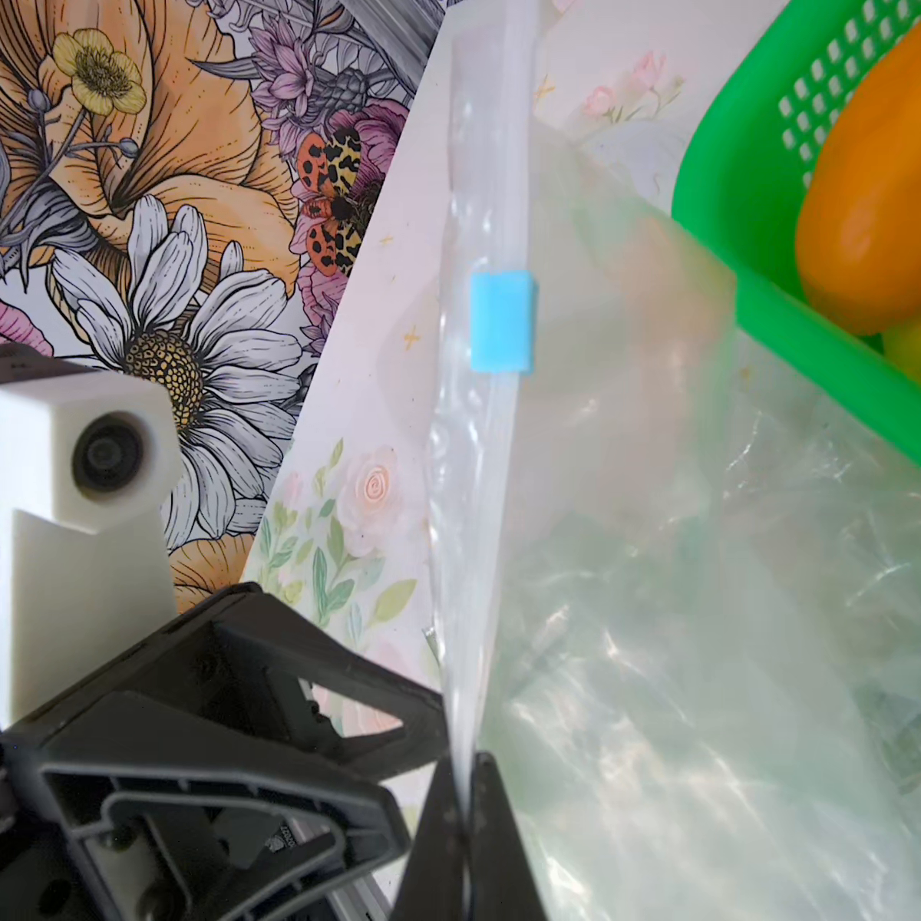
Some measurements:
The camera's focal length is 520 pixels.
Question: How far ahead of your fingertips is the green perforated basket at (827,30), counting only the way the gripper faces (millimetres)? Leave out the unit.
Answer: 191

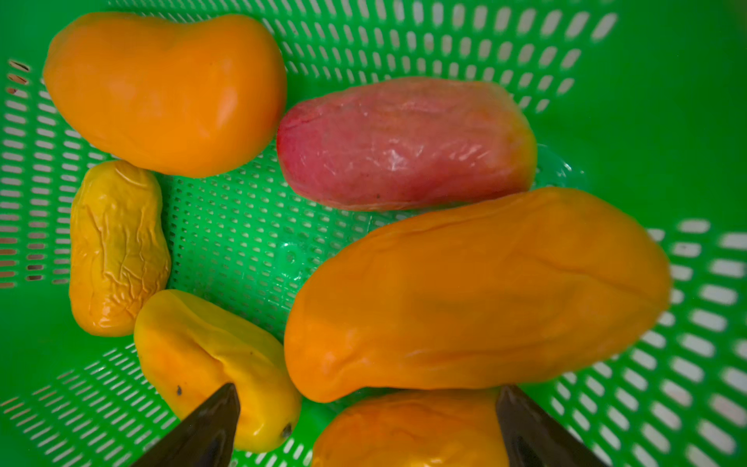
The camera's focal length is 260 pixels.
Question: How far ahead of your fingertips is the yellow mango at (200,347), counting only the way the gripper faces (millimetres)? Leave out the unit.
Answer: 51

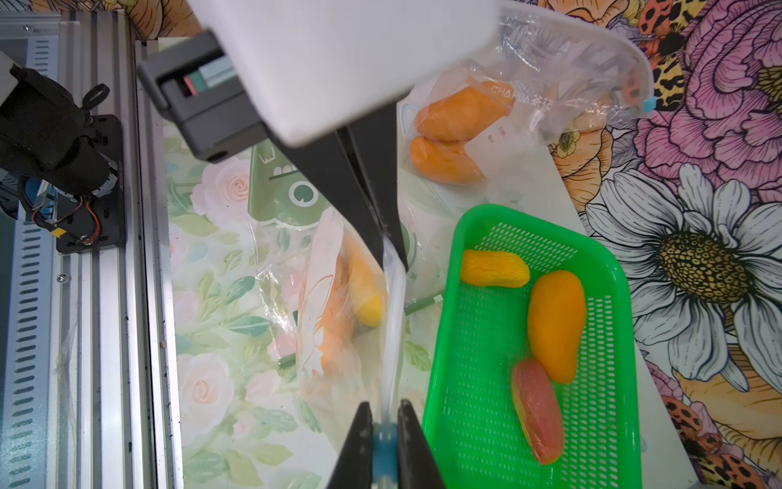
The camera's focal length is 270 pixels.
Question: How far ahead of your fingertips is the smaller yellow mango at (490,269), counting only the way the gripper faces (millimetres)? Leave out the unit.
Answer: 294

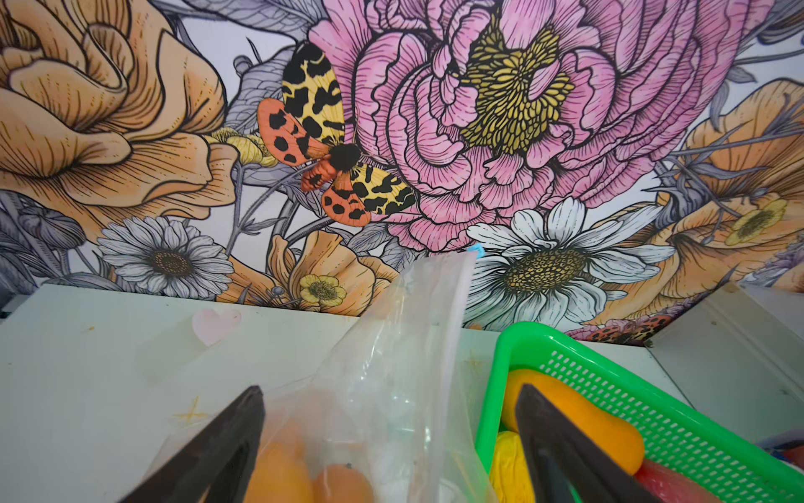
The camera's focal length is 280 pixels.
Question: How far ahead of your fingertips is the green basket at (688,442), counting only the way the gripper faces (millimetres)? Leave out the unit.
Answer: 119

